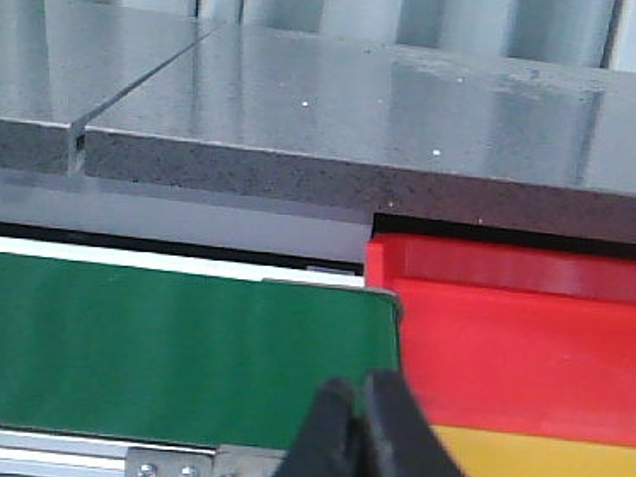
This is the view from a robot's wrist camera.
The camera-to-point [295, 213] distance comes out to 0.638 meters.
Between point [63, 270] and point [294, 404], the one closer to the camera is point [294, 404].
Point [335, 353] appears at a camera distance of 0.403 meters.
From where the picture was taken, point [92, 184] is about 0.636 meters away.
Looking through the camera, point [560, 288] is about 0.643 meters away.
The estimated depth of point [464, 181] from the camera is 0.610 meters.
